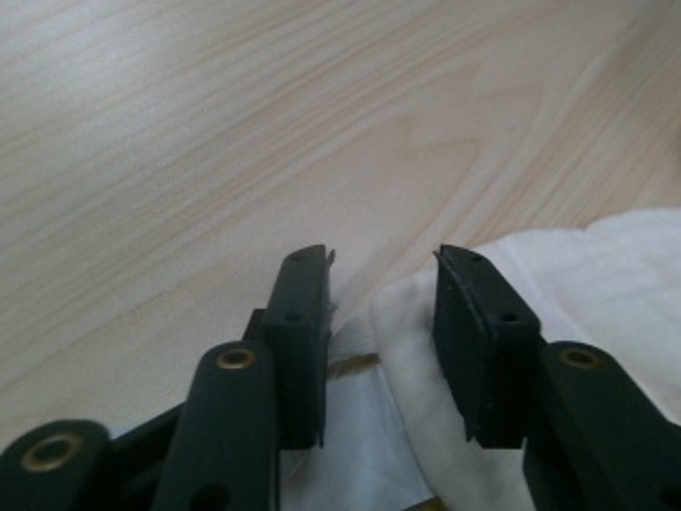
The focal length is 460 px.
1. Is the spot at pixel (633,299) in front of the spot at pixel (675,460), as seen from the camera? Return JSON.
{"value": false}
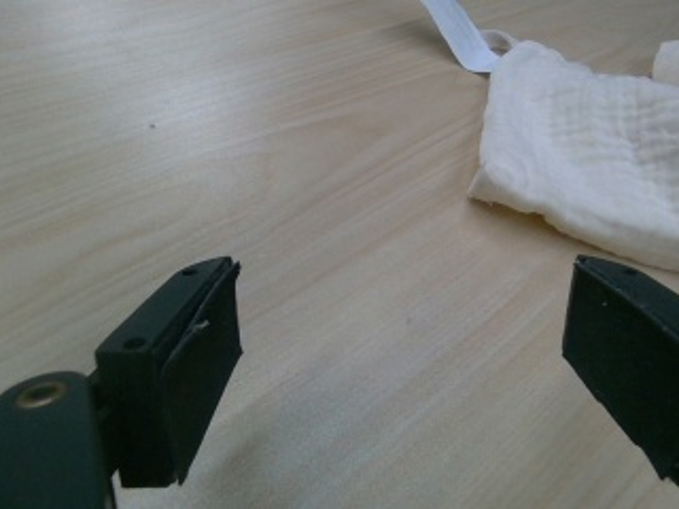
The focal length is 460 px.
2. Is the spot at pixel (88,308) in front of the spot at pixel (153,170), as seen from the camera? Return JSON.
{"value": true}
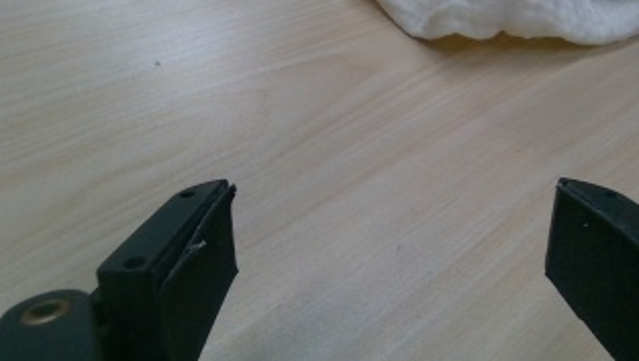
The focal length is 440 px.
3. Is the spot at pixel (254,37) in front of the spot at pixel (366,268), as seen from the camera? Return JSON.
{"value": false}
